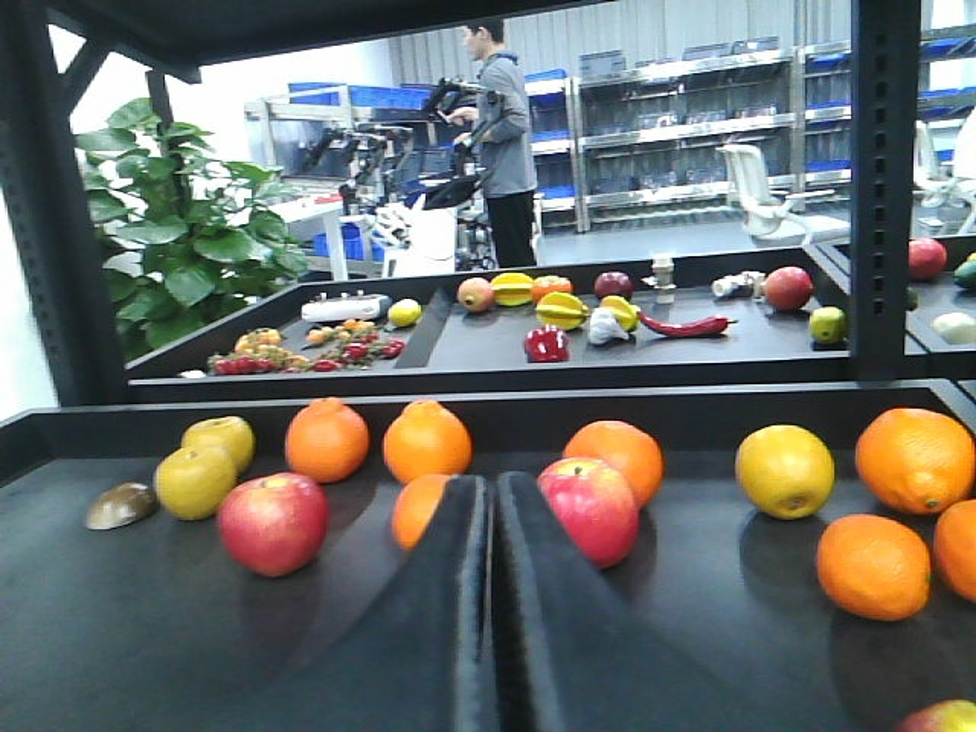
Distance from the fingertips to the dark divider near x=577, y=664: 5.3 centimeters.
